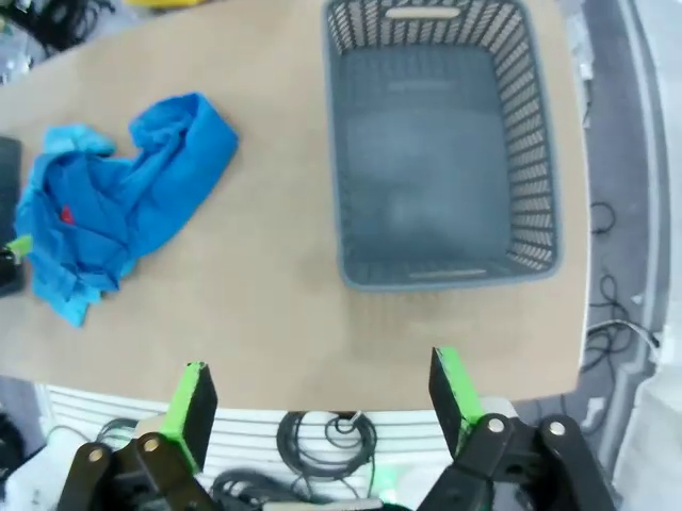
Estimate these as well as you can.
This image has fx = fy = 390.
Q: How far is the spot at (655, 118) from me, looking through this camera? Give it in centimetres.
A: Approx. 116.2 centimetres
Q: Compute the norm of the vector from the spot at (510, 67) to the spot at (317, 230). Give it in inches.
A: Approx. 12.3 inches
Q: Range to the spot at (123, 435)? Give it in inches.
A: Approx. 27.2 inches
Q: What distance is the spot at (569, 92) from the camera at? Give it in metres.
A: Approx. 0.434 metres
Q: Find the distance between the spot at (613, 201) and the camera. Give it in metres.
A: Approx. 1.256 metres
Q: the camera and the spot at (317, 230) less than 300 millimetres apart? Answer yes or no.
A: No
